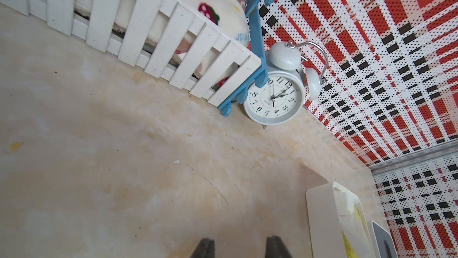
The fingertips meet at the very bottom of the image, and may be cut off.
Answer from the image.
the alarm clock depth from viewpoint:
32.8 centimetres
